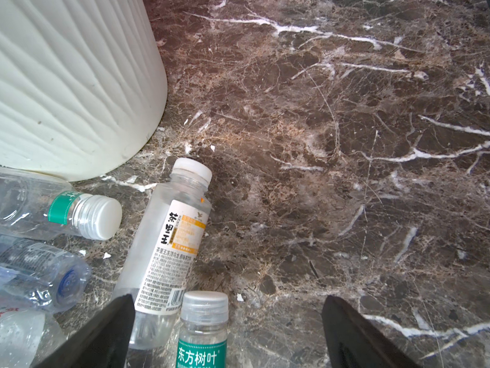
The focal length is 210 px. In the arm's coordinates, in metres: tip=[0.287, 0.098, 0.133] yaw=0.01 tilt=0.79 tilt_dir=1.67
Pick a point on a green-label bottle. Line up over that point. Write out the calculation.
Green-label bottle: at (204, 337)
Going straight down, the gripper lands at: (234, 283)
Gap right in the picture ≈ -0.022 m
Gap up in the picture ≈ -0.032 m
Picture right, in the arm's axes = (cos(yaw), sin(yaw)) = (cos(0.01), sin(0.01)) = (1.000, 0.010)
Picture up, in the arm's axes = (-sin(yaw), cos(yaw)) = (-0.010, 1.000)
Move = gap right · picture right + gap up · picture up = -0.022 · (1.000, 0.010) + (-0.032) · (-0.010, 1.000) = (-0.022, -0.032) m
Goal = tip + move = (0.287, 0.098) + (-0.022, -0.032) = (0.265, 0.066) m
Length of the move = √((-0.022)² + (-0.032)²) = 0.039 m
Lined up already (within 0.02 m)? 0.039 ≥ 0.02, so no
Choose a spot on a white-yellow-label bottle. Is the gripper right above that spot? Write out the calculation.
White-yellow-label bottle: at (167, 242)
Going straight down, the gripper lands at: (234, 283)
Gap right in the picture ≈ -0.052 m
Gap up in the picture ≈ 0.034 m
Picture right, in the arm's axes = (cos(yaw), sin(yaw)) = (cos(0.01), sin(0.01)) = (1.000, 0.010)
Picture up, in the arm's axes = (-sin(yaw), cos(yaw)) = (-0.010, 1.000)
Move = gap right · picture right + gap up · picture up = -0.052 · (1.000, 0.010) + 0.034 · (-0.010, 1.000) = (-0.052, 0.033) m
Goal = tip + move = (0.287, 0.098) + (-0.052, 0.033) = (0.235, 0.131) m
Length of the move = √((-0.052)² + 0.033²) = 0.062 m
Lined up (within 0.02 m)? 0.062 ≥ 0.02, so no
